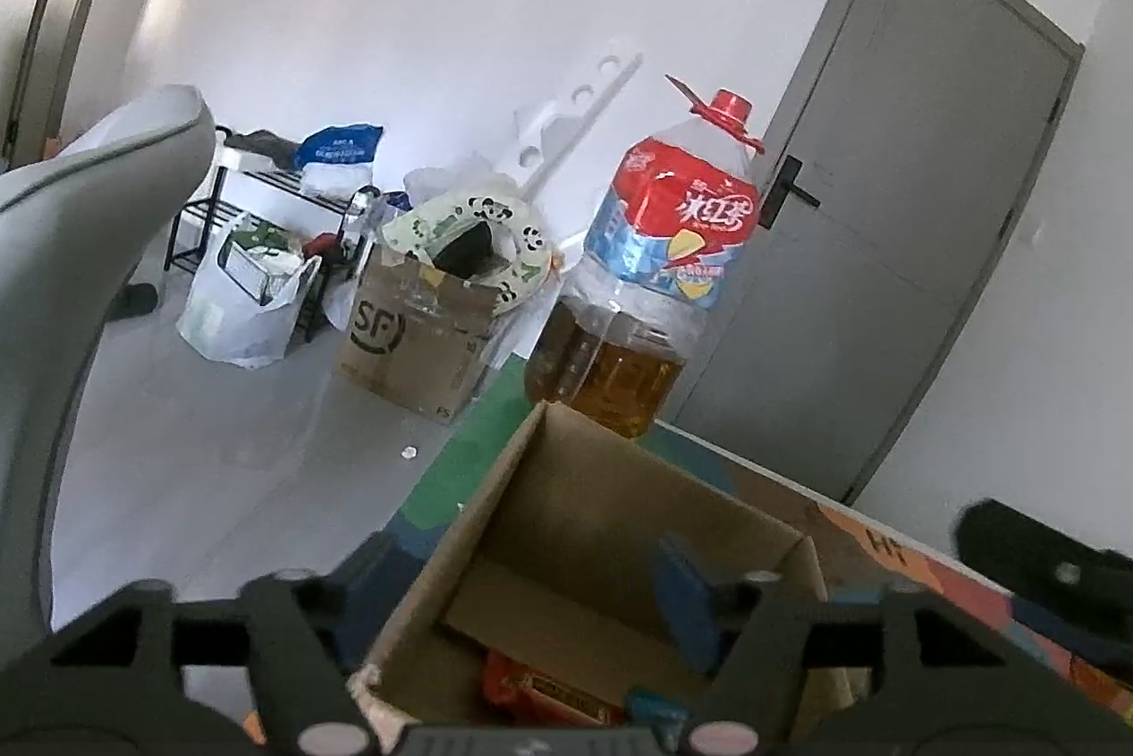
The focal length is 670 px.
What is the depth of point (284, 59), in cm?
189.7
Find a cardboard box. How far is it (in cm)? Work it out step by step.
Pixel: (418, 329)
Endpoints: (352, 310), (482, 361)
Size in the image = √((482 − 352)² + (361 − 310)²) = 140 px
Physical size ≈ 39.4 cm
Depth = focal length × physical size ÷ size in the image = 670 × 39.4 ÷ 140 = 188.6 cm
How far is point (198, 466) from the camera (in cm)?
136.4
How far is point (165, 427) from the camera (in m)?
1.417
